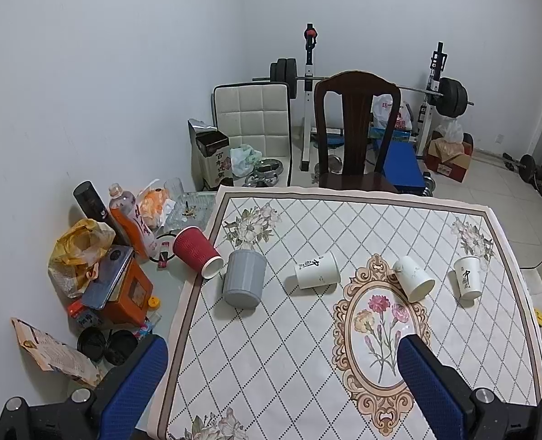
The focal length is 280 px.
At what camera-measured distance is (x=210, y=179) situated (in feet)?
4.353

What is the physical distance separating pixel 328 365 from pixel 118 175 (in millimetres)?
772

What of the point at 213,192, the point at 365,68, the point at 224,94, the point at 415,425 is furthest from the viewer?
the point at 365,68

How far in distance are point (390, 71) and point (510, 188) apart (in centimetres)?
165.8

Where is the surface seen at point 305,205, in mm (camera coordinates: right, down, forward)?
(102, -44, 818)

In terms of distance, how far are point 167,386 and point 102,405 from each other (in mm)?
522

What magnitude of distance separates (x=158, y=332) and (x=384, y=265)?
0.570 m

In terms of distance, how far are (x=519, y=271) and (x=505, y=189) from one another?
7.142 ft

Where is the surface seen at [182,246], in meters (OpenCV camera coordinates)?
(-0.214, 0.059, 0.646)

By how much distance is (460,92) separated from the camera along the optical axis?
1646 millimetres

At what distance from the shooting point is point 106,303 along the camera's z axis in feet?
1.631

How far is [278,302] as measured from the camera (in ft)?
1.969

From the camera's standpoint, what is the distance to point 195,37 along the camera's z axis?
114.5 centimetres

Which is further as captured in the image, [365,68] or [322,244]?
[365,68]

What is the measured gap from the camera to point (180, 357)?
1.705 feet

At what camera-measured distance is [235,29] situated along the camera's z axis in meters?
1.732

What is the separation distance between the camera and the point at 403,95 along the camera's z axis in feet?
7.184

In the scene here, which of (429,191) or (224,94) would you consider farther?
(429,191)

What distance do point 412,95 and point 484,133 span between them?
3.217 ft

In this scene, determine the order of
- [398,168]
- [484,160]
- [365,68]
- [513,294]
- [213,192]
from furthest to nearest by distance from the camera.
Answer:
[484,160]
[365,68]
[398,168]
[213,192]
[513,294]

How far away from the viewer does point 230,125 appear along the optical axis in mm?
1531

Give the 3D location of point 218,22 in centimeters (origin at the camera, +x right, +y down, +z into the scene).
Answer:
(-33.0, -122.8, 137.6)

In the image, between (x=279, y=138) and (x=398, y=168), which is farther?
(x=398, y=168)
